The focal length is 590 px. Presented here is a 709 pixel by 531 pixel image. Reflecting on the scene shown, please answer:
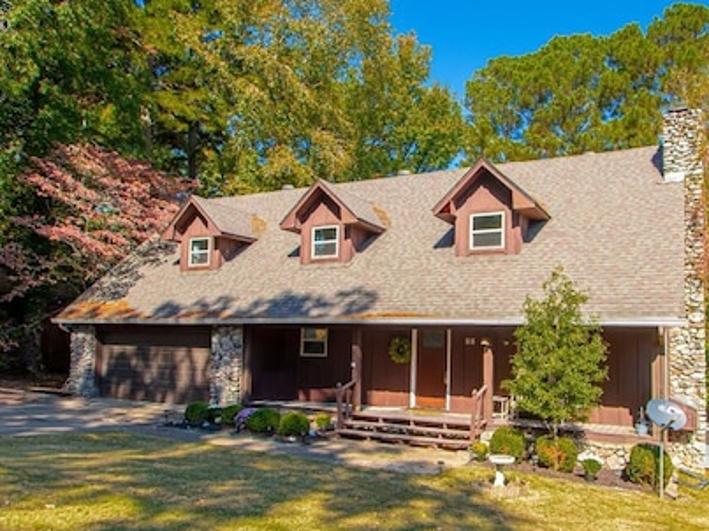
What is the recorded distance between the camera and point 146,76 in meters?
27.8

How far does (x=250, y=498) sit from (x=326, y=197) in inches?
414

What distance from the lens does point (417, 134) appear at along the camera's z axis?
98.5 feet

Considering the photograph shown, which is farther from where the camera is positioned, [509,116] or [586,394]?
[509,116]

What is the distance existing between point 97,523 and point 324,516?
2315 mm

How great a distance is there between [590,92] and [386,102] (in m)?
10.0

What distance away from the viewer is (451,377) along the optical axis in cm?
1394

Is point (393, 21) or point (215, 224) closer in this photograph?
point (215, 224)

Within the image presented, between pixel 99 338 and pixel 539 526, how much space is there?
15.4 m

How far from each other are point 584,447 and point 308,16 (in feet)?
78.8

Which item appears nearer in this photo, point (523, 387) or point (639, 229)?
point (523, 387)

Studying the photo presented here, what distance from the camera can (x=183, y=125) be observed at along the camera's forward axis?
2881 cm

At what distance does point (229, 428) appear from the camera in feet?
44.9

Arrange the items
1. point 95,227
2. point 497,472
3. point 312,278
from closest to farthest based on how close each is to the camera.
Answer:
1. point 497,472
2. point 312,278
3. point 95,227

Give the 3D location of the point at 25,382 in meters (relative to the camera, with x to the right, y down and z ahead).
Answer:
(-11.43, 4.15, 21.36)

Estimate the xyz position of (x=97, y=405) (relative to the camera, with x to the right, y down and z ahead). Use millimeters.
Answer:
(-7070, 3915, 16718)

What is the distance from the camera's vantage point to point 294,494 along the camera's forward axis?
294 inches

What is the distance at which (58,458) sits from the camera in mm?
9030

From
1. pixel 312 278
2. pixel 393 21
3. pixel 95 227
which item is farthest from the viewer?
pixel 393 21

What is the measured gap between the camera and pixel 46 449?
9972 millimetres

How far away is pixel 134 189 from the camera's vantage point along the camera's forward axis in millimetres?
22114

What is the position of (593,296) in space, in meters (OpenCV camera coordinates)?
(4.88, 0.63, 11.54)

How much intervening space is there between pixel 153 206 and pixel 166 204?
43 cm
